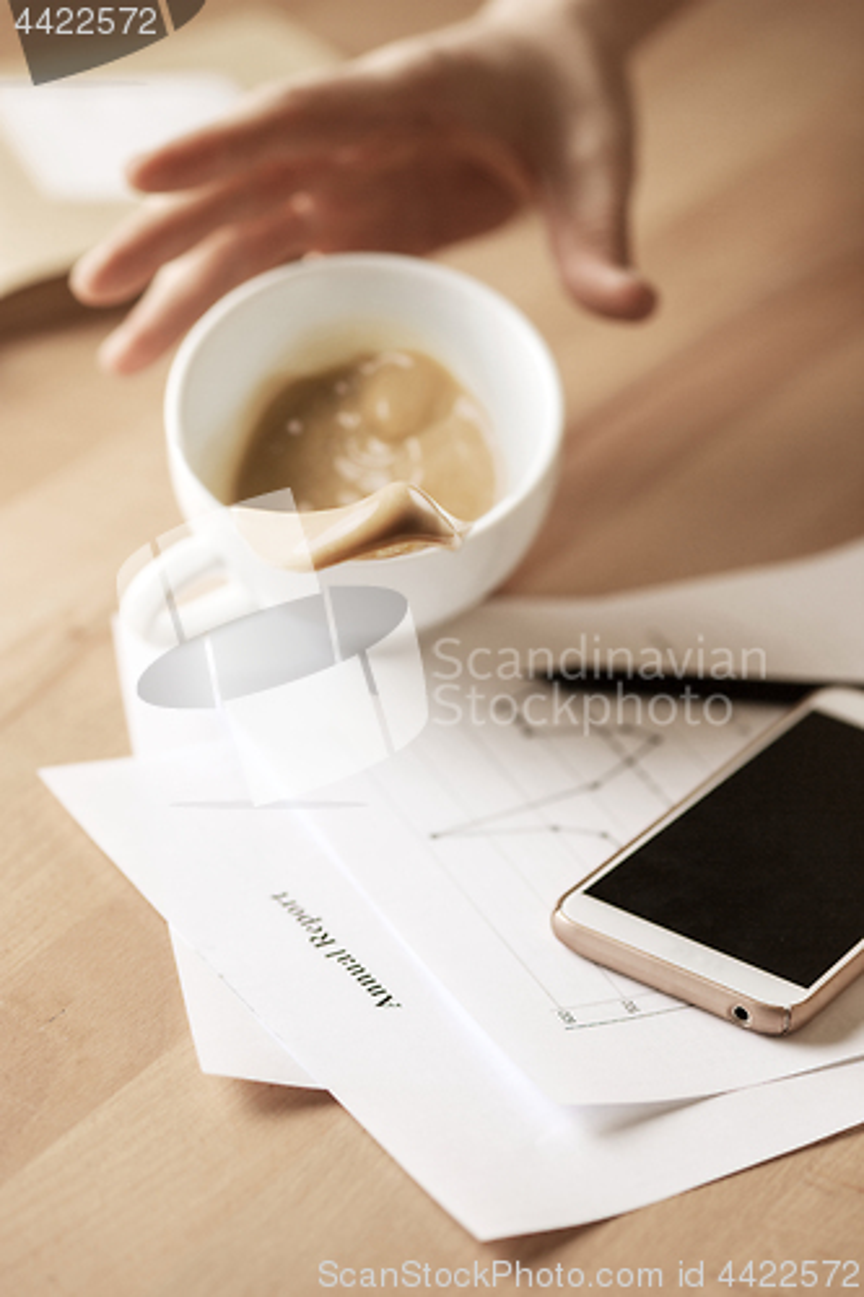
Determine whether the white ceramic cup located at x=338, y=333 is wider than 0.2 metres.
no
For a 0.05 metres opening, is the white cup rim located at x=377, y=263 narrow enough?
no
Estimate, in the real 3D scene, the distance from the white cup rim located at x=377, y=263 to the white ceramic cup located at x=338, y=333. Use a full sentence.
As the crow flies, the white cup rim located at x=377, y=263 to the white ceramic cup located at x=338, y=333 is 0.020 metres.
